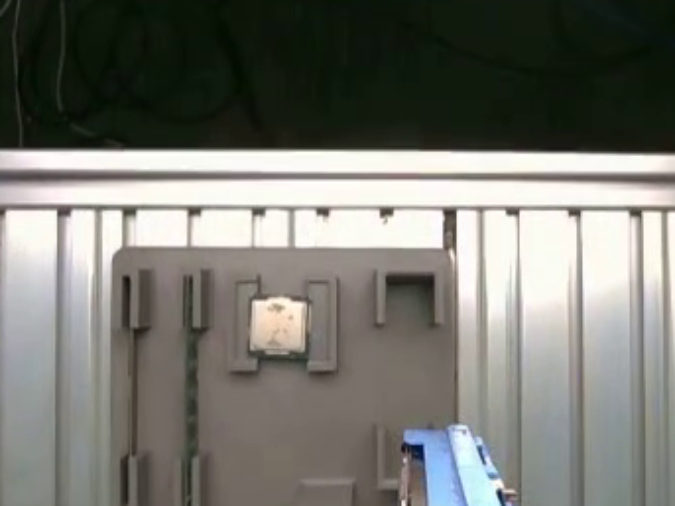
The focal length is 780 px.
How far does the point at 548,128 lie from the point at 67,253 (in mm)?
1008

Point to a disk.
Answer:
(457, 495)

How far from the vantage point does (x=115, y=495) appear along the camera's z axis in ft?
1.50

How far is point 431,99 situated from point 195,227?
0.91m

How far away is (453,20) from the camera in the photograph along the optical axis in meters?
1.35

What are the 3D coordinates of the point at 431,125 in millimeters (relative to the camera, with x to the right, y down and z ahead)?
(163, -218, 1337)

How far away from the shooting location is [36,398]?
0.49 m

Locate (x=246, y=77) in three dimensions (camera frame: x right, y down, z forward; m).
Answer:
(-0.150, -0.295, 1.361)

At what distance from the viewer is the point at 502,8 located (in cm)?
134.6

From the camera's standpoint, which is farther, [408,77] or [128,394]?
[408,77]

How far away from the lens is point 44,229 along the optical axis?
50.1 cm

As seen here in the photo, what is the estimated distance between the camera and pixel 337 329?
0.47 m

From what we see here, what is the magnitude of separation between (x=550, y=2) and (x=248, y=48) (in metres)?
0.53

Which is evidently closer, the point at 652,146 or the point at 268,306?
the point at 268,306

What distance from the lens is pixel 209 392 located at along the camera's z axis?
1.561 ft

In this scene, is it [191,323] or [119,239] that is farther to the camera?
[119,239]

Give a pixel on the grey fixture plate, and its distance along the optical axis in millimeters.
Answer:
(284,408), 473 millimeters

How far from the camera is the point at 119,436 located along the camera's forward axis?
47.4cm

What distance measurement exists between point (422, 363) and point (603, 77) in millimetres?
1020
